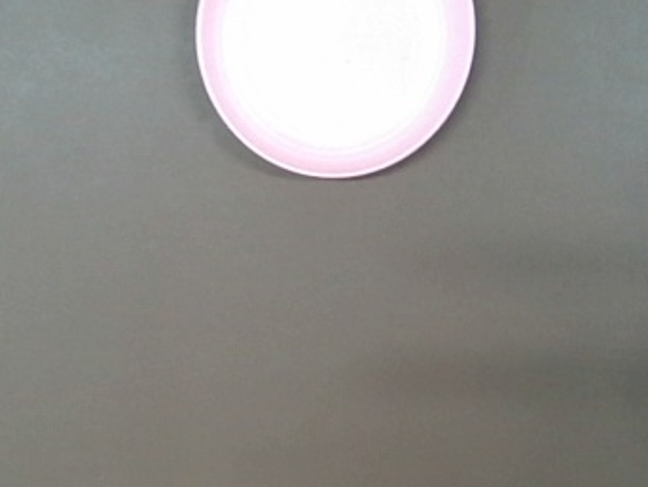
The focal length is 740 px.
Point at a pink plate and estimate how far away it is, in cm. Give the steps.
Pixel: (336, 0)
Edge pixels: (198, 31), (474, 31)
Apparent size = 474 - 198 = 276 px
Actual size ≈ 19.8 cm
Depth = focal length × actual size / apparent size = 740 × 19.8 / 276 = 53.1 cm
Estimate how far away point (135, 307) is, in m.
0.602
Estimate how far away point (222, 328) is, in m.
0.604
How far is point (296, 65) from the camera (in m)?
0.546
